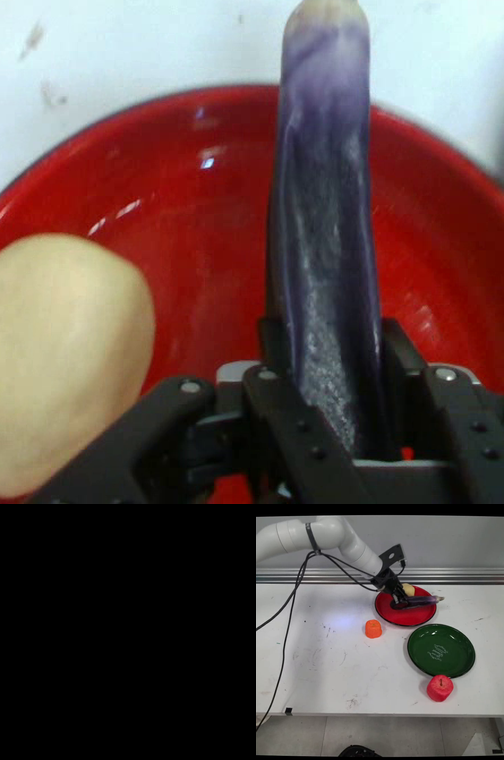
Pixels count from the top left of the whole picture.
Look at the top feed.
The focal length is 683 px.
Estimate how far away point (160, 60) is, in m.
0.331
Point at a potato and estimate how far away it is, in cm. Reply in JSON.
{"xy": [39, 355], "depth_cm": 22.6}
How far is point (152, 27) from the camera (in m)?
0.338
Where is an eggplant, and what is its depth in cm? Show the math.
Location: (326, 222)
Opposite edges: (269, 209), (369, 206)
Span in the image = sqrt((369 - 269)^2 + (209 - 206)^2) = 100 px
True span: about 2.6 cm
Distance = focal length * true span / span in the image = 683 * 2.6 / 100 = 17.8 cm
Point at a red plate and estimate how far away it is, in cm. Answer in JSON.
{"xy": [486, 256], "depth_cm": 26.3}
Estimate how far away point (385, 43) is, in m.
0.320
